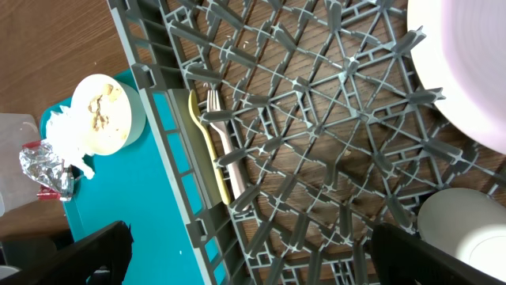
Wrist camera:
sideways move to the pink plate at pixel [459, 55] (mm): 201 to the right
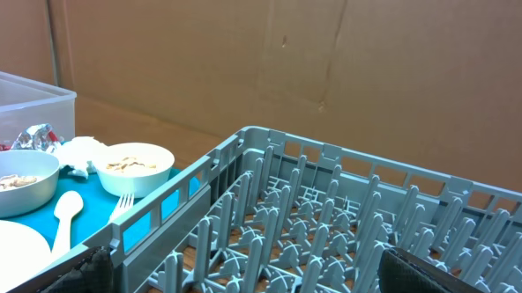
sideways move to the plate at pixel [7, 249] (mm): 254 to the left
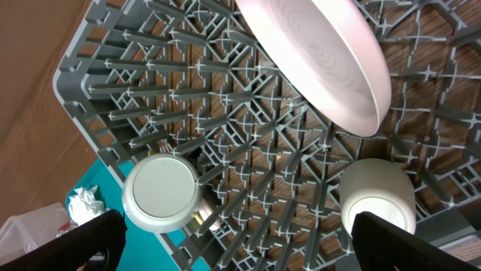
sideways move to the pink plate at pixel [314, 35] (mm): 79 to the right
